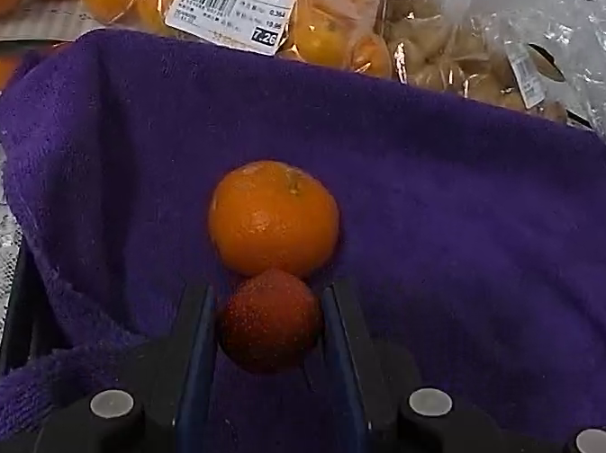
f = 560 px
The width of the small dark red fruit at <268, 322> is 0.8 inches.
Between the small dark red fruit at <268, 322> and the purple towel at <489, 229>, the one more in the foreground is the small dark red fruit.
